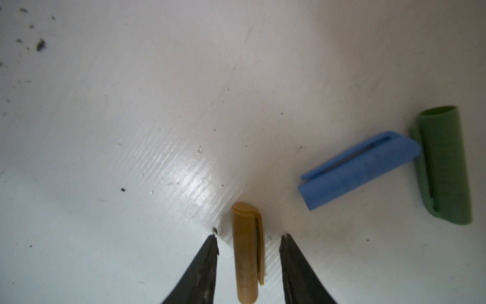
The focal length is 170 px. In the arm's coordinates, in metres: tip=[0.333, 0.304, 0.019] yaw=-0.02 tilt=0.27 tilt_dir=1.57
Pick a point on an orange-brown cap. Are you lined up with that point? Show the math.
Orange-brown cap: at (247, 252)
Going straight down, the gripper lands at: (247, 244)
Error right in the picture ≈ 0.000 m
Error up in the picture ≈ -0.005 m
Picture right, in the arm's axes = (cos(yaw), sin(yaw)) = (cos(-0.02), sin(-0.02)) = (1.000, -0.020)
Picture up, in the arm's axes = (-sin(yaw), cos(yaw)) = (0.020, 1.000)
Move = error right × picture right + error up × picture up = 0.000 × (1.000, -0.020) + (-0.005) × (0.020, 1.000) = (0.000, -0.005) m
New position = tip + move = (0.333, 0.304) + (0.000, -0.005) = (0.333, 0.299) m
Distance to move = √(0.000² + (-0.005)²) = 0.005 m
Lined up (within 0.02 m)? 0.005 < 0.02, so yes
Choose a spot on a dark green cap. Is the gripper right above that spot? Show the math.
Dark green cap: at (444, 166)
Going straight down, the gripper lands at: (247, 244)
Error right in the picture ≈ 0.095 m
Error up in the picture ≈ 0.044 m
Picture right, in the arm's axes = (cos(yaw), sin(yaw)) = (cos(-0.02), sin(-0.02)) = (1.000, -0.020)
Picture up, in the arm's axes = (-sin(yaw), cos(yaw)) = (0.020, 1.000)
Move = error right × picture right + error up × picture up = 0.095 × (1.000, -0.020) + 0.044 × (0.020, 1.000) = (0.096, 0.042) m
New position = tip + move = (0.333, 0.304) + (0.096, 0.042) = (0.429, 0.346) m
Distance to move = √(0.096² + 0.042²) = 0.105 m
Lined up (within 0.02 m)? 0.105 ≥ 0.02, so no
